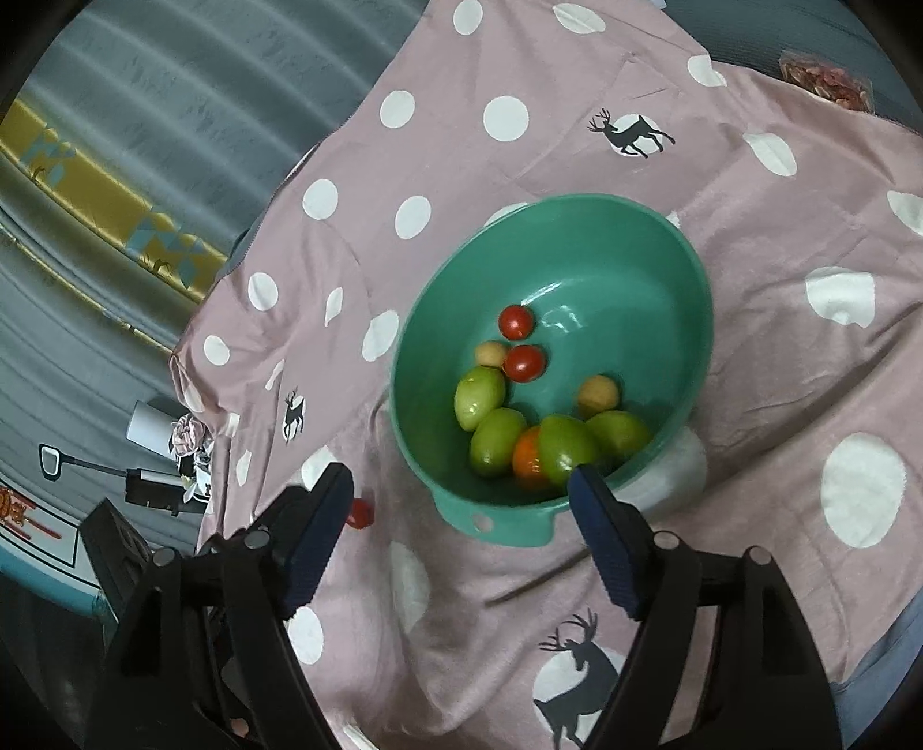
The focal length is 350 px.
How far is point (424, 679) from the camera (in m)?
0.167
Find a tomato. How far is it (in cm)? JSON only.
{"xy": [517, 321], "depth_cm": 26.8}
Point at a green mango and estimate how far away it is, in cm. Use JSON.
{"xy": [495, 438], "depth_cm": 22.4}
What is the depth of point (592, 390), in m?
0.205
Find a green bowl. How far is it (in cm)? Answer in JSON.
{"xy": [613, 285], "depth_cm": 24.0}
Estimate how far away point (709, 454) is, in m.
0.161
